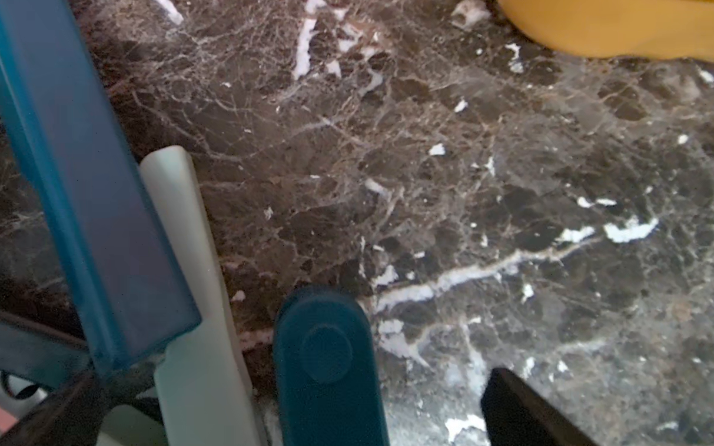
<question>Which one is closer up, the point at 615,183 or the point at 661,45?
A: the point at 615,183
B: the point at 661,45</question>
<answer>B: the point at 661,45</answer>
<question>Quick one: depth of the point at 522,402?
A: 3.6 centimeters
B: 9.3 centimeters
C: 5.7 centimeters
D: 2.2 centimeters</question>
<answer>B: 9.3 centimeters</answer>
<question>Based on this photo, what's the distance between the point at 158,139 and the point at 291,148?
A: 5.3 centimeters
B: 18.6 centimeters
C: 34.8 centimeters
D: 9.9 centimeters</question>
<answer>A: 5.3 centimeters</answer>
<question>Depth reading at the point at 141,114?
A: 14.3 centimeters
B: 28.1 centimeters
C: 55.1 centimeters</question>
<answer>A: 14.3 centimeters</answer>
